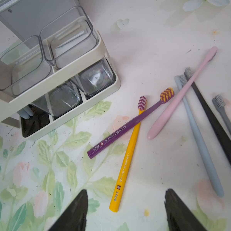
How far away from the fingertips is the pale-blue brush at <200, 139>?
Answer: 15.3 centimeters
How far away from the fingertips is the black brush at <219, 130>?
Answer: 17.3 centimeters
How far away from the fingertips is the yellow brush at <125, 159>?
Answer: 11.6 centimeters
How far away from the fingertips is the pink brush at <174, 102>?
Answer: 16.8 centimeters
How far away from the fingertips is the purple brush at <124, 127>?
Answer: 13.4 centimeters
